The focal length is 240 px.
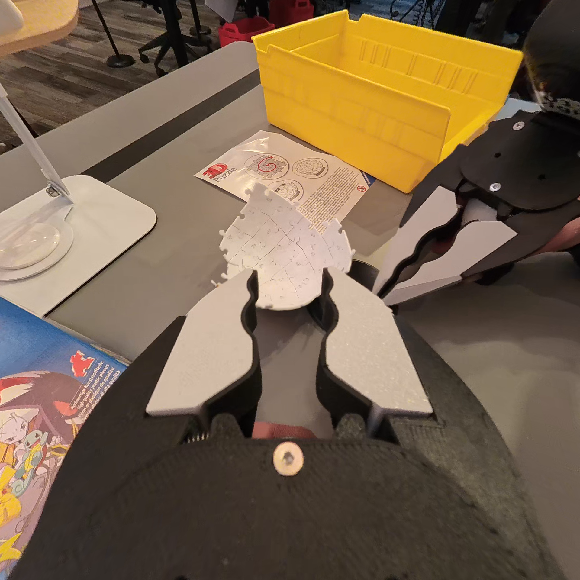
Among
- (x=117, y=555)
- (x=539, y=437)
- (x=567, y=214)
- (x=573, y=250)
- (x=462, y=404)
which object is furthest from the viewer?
(x=573, y=250)

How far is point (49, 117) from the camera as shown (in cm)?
177.1

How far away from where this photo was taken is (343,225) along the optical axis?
293mm

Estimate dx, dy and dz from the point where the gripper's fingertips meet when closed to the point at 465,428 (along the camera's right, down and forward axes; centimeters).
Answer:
(4.1, 4.3, -8.5)

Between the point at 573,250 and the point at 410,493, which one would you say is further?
the point at 573,250

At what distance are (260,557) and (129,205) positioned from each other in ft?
1.17

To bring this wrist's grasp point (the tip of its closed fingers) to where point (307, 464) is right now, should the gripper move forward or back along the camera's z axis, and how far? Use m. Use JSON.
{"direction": "back", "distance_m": 0.095}

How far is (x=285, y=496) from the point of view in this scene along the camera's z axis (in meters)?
0.04

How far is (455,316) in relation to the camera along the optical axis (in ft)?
0.77

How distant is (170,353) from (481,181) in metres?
0.22

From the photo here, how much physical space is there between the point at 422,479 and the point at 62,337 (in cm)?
21.8

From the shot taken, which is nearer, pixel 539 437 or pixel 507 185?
pixel 507 185

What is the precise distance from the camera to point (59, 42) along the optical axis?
100.17 inches

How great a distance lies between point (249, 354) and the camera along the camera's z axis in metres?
0.08

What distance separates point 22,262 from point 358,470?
35.1 cm

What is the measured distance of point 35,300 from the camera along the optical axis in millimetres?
232

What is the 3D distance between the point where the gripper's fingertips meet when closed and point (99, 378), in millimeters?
139

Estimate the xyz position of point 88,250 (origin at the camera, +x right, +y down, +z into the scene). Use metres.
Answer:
(-0.218, -0.043, 0.264)

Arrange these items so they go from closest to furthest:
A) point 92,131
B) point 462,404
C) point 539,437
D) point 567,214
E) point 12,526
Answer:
point 462,404
point 12,526
point 567,214
point 539,437
point 92,131

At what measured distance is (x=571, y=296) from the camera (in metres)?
0.25

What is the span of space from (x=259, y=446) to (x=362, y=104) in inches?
13.67

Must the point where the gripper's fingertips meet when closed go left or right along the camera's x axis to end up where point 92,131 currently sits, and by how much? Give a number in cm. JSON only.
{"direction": "left", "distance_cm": 31.7}

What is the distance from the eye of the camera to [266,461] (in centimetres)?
4.9

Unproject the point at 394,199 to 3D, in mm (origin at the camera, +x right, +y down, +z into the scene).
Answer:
(137, -118, 318)

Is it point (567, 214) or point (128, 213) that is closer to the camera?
point (567, 214)

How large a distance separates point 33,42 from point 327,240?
0.26 meters

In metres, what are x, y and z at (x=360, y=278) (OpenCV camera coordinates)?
(0.071, -0.012, 0.244)
